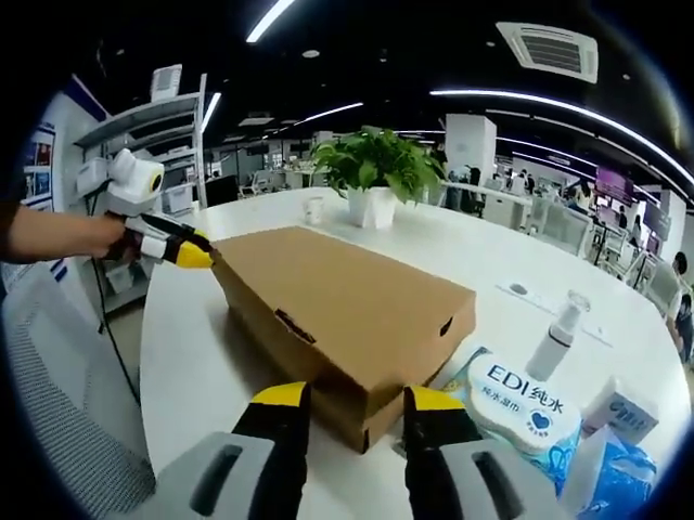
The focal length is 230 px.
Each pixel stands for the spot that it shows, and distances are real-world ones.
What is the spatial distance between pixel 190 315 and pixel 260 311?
23.6 cm

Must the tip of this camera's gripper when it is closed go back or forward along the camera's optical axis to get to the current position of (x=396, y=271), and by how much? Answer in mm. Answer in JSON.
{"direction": "forward", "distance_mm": 63}

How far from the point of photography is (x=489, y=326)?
286 millimetres

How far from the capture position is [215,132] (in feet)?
14.947

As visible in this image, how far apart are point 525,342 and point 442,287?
20.5 centimetres

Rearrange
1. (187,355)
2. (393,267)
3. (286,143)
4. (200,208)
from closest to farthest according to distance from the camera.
(393,267) < (187,355) < (200,208) < (286,143)

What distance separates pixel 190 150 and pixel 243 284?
208.5 centimetres

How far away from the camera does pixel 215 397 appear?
18.0 centimetres

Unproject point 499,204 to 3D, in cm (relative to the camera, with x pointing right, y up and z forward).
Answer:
(189.7, 100.4, 249.9)

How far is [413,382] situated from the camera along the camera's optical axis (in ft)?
0.404

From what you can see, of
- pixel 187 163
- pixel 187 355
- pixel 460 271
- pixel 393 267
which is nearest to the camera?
pixel 393 267

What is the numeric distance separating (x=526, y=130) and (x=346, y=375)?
6946mm

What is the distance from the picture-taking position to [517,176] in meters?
3.884

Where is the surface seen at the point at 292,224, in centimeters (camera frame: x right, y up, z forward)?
(-21.2, 18.1, 71.8)

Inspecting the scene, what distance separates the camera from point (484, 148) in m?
4.102

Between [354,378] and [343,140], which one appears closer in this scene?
[354,378]

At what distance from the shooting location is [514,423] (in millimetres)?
99

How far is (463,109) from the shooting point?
12.641 feet

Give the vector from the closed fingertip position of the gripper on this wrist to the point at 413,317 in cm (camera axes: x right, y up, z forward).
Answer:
(2.4, 3.2, 0.9)

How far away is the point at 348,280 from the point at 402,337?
0.070 m

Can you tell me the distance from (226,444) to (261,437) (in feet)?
0.046

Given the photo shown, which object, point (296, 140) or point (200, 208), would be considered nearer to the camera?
point (200, 208)

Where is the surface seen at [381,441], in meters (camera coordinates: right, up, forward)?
(0.021, -0.136, 0.157)

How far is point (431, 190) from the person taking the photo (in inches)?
22.75

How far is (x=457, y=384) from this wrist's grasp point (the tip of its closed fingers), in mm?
71

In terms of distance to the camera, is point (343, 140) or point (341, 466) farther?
point (343, 140)

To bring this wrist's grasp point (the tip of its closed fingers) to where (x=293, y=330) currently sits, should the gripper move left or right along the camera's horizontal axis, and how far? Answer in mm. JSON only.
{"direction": "left", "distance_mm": 47}
